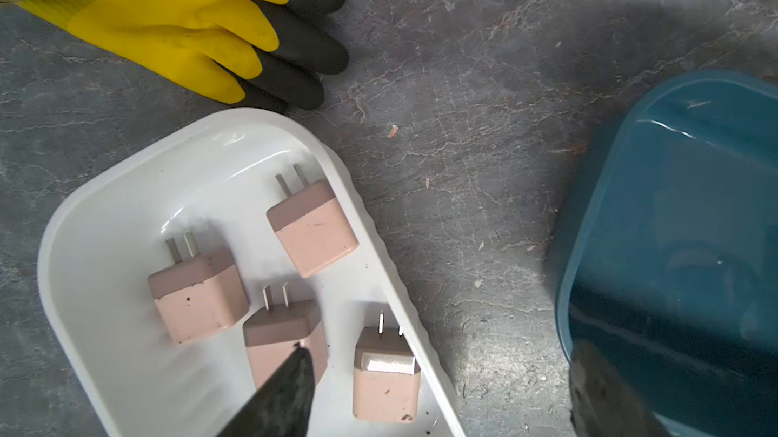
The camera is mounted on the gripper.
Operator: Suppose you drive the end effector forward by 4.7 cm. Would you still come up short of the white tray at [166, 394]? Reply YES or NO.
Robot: YES.
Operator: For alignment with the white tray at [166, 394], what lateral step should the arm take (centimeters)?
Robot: Something like 15.8 cm left.
